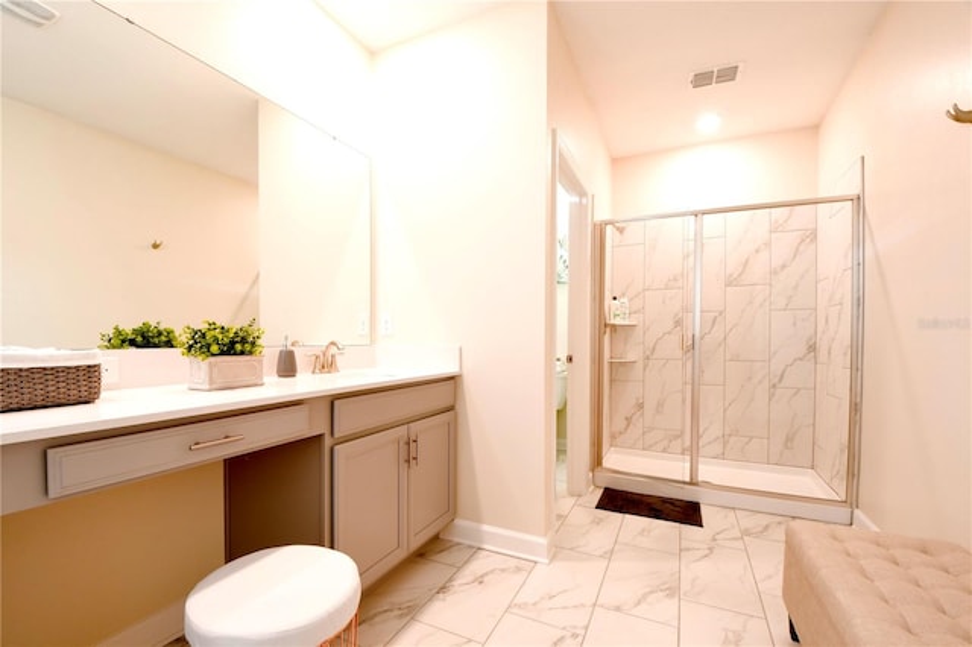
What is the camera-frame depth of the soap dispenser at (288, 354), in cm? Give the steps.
Edge pixels: (286, 335), (286, 377)
Actual size across the line of sight ≈ 18.2 cm
Size in the image = 377 − 335 = 42 px
Focal length ≈ 400 px
Distance = focal length × actual size ÷ size in the image = 400 × 18.2 ÷ 42 = 173.3 cm
